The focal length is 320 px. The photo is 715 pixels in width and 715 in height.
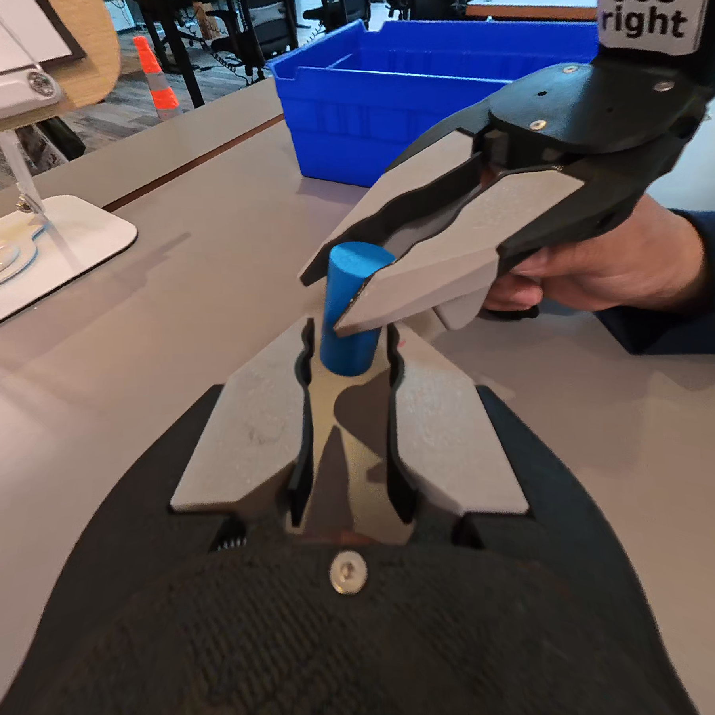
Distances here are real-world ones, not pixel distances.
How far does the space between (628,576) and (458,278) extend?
3.48 inches

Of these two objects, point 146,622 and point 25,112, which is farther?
point 25,112

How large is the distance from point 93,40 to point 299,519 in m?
0.345

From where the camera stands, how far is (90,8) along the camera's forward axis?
21.1 cm

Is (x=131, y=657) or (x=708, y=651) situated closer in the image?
(x=131, y=657)

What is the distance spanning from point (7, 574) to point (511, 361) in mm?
290

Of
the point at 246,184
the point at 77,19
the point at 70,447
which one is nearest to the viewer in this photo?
the point at 70,447

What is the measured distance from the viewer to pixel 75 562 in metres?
0.055

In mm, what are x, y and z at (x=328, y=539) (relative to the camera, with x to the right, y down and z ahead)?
(-14, 87, 155)

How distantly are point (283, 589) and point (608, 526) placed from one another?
0.196 feet

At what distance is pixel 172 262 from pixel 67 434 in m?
0.163

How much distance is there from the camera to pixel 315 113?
30.0 cm

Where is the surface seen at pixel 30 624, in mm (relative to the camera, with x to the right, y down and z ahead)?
(-142, 116, 140)

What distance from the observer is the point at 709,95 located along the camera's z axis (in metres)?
0.126

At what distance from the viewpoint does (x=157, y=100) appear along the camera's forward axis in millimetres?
1395

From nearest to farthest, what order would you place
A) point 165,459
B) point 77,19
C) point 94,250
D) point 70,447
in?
point 165,459 < point 70,447 < point 77,19 < point 94,250

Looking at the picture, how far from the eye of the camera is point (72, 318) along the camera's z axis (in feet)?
0.810

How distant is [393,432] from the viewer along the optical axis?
8.0 centimetres

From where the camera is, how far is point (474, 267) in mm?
112

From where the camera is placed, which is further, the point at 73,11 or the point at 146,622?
the point at 73,11

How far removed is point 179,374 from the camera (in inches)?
8.40

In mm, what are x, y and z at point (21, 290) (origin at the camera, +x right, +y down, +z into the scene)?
(-283, -57, 263)

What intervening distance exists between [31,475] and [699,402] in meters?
0.383
